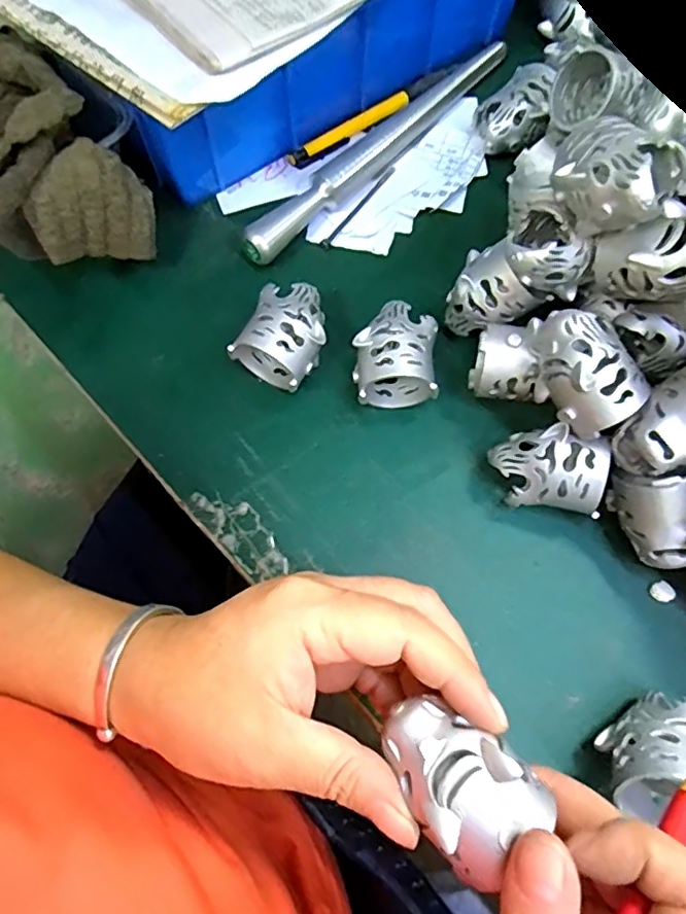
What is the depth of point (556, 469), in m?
0.270
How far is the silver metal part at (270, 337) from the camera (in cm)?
31.4
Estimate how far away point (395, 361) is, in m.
0.291
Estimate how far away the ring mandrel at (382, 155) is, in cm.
36.7
